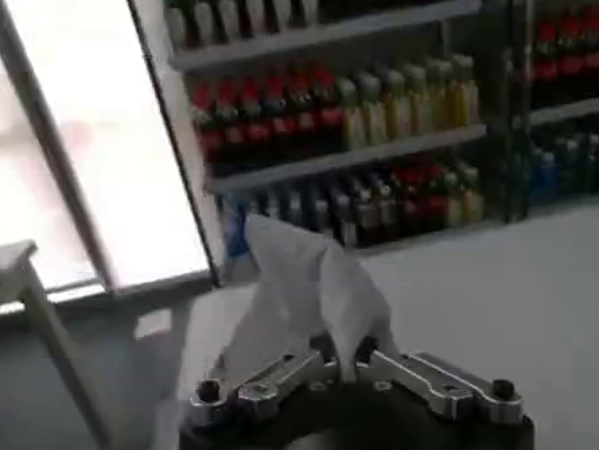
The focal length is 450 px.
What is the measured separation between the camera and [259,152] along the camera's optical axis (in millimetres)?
1345

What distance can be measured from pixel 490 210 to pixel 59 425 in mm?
1631

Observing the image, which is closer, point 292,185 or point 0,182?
point 292,185

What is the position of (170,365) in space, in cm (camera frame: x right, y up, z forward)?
(-47.7, -52.1, 164.9)

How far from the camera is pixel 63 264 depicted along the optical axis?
2071mm

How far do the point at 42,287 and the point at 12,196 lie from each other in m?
1.147

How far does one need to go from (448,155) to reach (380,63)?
404 mm

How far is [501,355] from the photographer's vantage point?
1.431 feet

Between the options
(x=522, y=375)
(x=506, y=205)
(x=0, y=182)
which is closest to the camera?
(x=522, y=375)

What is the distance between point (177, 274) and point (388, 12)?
4.753ft

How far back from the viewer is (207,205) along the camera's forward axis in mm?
1677

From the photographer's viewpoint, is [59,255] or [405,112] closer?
[405,112]

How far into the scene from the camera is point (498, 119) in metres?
1.297

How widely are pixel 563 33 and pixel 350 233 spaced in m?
0.890

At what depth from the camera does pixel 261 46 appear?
122.5cm

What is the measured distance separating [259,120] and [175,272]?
3.492 feet

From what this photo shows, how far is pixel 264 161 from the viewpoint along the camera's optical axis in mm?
1352

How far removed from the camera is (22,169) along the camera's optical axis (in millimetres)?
1893

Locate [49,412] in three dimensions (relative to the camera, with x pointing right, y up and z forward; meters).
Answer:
(-0.886, -0.665, 1.580)

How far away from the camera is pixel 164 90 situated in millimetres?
1602

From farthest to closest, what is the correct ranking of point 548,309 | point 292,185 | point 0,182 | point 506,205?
point 0,182
point 292,185
point 506,205
point 548,309

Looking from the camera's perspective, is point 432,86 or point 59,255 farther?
point 59,255

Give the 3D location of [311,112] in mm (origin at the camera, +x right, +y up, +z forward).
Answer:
(36, 328, 1305)
